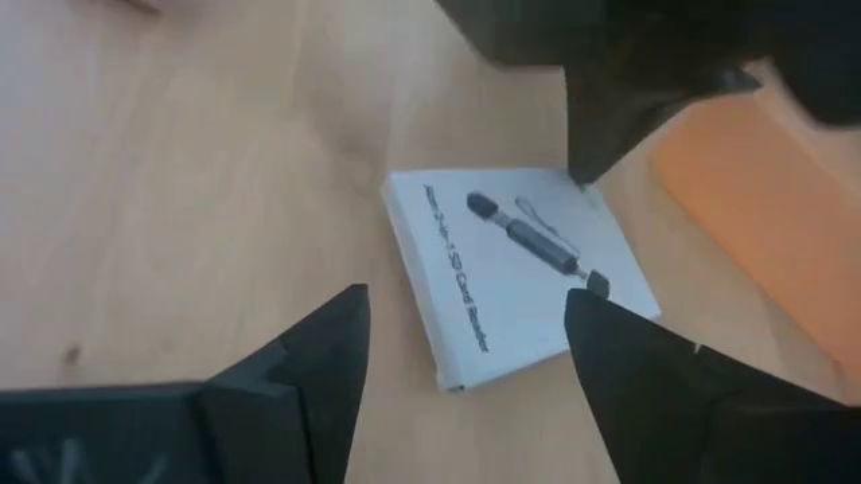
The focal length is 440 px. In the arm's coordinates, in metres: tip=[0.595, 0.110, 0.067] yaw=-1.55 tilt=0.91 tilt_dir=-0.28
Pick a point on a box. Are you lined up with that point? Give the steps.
Box: pixel (518, 270)
Going straight down, the gripper lands at: (395, 368)
Gap right in the picture ≈ 0.045 m
Gap up in the picture ≈ 0.038 m
Picture right, in the arm's axes = (cos(yaw), sin(yaw)) = (cos(-1.55), sin(-1.55)) = (0.021, -1.000)
Picture up, in the arm's axes = (-sin(yaw), cos(yaw)) = (1.000, 0.021)
Move = gap right · picture right + gap up · picture up = 0.045 · (0.021, -1.000) + 0.038 · (1.000, 0.021) = (0.039, -0.044) m
New position = tip + move = (0.595, 0.110) + (0.039, -0.044) = (0.634, 0.066) m
Distance to move = √(0.039² + (-0.044)²) = 0.059 m
Lined up (within 0.02 m)? 0.059 ≥ 0.02, so no
